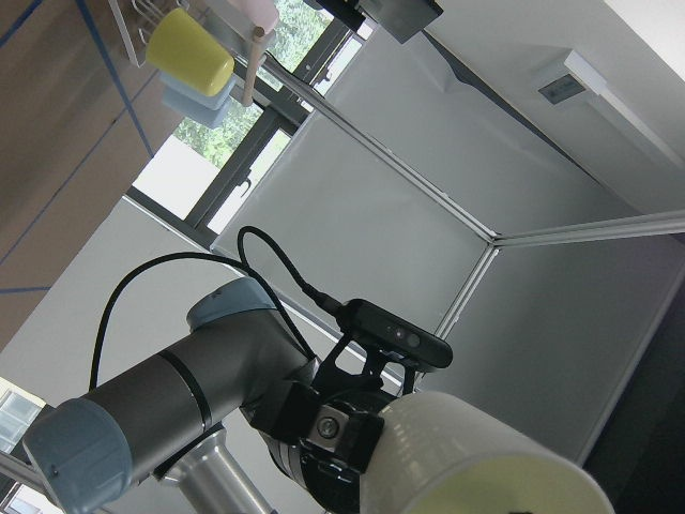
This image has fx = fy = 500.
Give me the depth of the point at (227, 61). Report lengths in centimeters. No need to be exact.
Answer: about 59 centimeters
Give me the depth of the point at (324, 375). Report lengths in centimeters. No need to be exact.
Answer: about 39 centimeters
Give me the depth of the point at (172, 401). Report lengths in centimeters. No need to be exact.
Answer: about 41 centimeters
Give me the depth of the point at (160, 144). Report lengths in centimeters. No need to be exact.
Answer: about 122 centimeters
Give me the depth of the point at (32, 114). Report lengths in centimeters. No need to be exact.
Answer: about 60 centimeters
